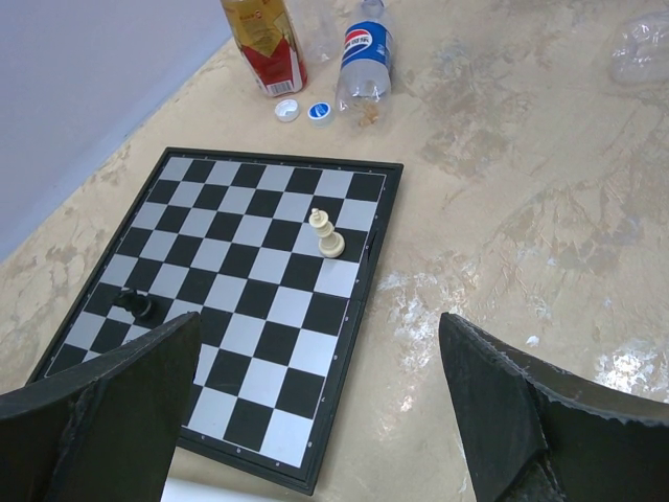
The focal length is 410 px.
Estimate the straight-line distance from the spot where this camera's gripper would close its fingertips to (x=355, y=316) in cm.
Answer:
21.5

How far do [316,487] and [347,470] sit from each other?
0.093 feet

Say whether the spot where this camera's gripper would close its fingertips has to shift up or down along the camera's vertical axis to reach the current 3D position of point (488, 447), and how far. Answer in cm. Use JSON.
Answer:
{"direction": "down", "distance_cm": 2.3}

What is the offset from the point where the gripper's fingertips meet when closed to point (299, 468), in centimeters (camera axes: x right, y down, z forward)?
(-2.4, 13.9, 16.2)

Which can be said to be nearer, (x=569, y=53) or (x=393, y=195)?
(x=393, y=195)

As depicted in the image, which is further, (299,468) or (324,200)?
(324,200)

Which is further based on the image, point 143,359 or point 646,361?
point 646,361

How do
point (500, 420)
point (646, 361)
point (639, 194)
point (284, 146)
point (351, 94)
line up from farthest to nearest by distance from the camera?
point (284, 146) → point (351, 94) → point (639, 194) → point (646, 361) → point (500, 420)

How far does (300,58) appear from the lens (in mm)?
525

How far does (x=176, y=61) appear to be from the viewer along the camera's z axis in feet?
2.10

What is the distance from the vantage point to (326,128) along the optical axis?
1.671ft

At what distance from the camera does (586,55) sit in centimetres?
47.2

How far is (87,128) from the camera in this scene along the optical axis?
0.58m

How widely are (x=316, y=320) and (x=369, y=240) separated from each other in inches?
3.64

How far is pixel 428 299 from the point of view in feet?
1.22

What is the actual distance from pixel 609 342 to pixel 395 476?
200 mm

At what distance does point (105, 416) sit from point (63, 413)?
14 mm

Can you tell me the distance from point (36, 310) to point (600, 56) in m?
0.72

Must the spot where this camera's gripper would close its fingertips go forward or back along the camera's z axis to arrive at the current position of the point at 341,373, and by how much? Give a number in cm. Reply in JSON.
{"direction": "forward", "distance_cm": 19.1}

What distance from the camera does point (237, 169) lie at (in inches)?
18.90

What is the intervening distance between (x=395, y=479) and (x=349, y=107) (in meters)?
0.39

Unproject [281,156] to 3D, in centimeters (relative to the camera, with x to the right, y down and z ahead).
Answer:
(-6.9, -11.4, 47.4)

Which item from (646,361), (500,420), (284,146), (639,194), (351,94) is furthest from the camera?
(284,146)

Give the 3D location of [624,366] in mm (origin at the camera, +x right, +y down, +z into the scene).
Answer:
(219, 87, 311)

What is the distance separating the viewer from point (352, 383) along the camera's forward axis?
1.154 ft

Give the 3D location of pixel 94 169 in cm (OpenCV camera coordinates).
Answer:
(-35.5, -12.1, 58.1)

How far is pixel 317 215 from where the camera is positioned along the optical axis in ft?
1.15
